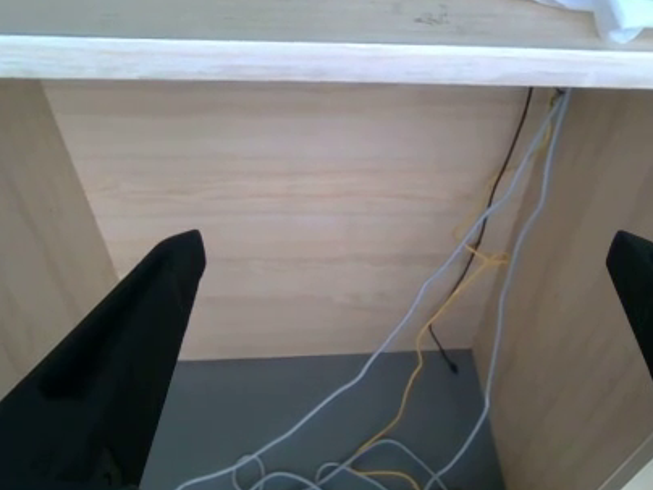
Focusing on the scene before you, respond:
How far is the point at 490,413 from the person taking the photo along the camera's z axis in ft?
3.471

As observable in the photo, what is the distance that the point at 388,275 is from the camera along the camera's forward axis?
100.6 cm

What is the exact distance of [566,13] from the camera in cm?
26.1

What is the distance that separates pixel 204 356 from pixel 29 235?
546 millimetres

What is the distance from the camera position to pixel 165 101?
2.491 feet

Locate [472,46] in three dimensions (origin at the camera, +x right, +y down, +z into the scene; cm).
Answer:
(6.7, -9.1, 24.6)

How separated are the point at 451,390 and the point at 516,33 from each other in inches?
37.99

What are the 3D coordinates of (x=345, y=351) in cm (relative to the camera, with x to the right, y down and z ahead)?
(3.9, 23.7, 117.3)

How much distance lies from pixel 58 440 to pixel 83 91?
764mm

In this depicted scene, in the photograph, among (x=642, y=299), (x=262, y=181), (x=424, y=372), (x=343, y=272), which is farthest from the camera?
(x=424, y=372)

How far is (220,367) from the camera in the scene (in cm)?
115.3

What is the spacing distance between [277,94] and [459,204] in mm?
347

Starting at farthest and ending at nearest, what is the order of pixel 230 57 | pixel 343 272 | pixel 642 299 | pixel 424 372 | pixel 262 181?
1. pixel 424 372
2. pixel 343 272
3. pixel 262 181
4. pixel 230 57
5. pixel 642 299

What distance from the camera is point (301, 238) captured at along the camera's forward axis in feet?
3.090

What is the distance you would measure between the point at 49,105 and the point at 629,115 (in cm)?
73.5

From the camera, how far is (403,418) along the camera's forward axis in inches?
42.31

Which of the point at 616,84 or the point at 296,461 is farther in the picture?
the point at 296,461

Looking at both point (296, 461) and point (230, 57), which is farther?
point (296, 461)

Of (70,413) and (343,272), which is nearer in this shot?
(70,413)

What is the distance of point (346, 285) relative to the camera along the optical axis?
1024 millimetres

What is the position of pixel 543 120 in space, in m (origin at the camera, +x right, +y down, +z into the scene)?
(0.309, -0.177, 0.755)

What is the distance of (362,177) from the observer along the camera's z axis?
85.1 centimetres

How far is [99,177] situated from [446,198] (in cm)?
53.8
